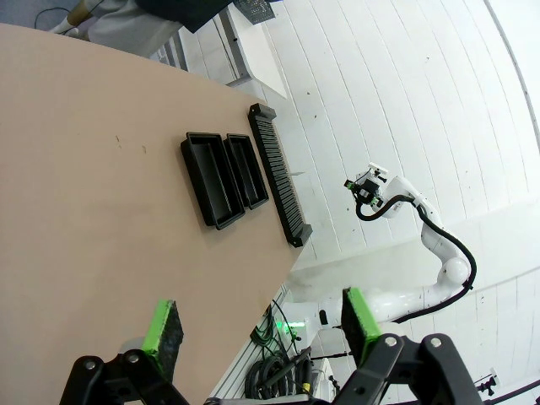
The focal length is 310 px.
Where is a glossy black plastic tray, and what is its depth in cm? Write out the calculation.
Pixel: (196, 153)
Opposite edges: (198, 133), (227, 225)
Size in pixels = √((227 - 198)² + (225 - 133)²) = 96 px
True size ≈ 18.9 cm
Depth = focal length · true size / size in pixels = 310 · 18.9 / 96 = 61.0 cm
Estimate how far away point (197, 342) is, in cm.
44.4
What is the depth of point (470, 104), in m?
1.714
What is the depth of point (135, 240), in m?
0.388
